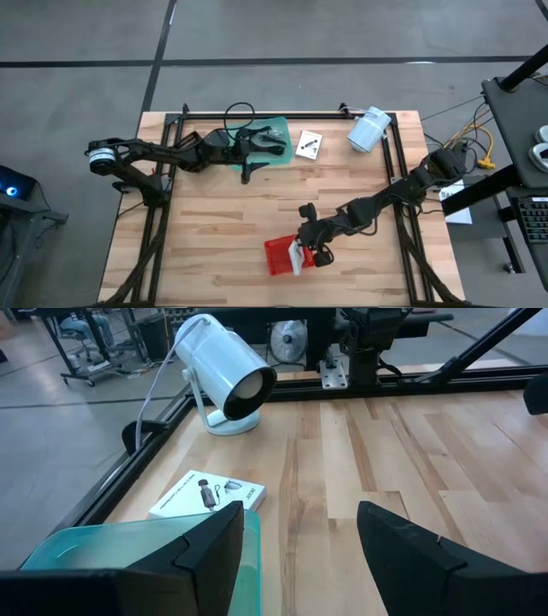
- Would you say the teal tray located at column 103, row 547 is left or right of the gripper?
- left
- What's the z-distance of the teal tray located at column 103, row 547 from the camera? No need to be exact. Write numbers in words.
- twenty-five centimetres
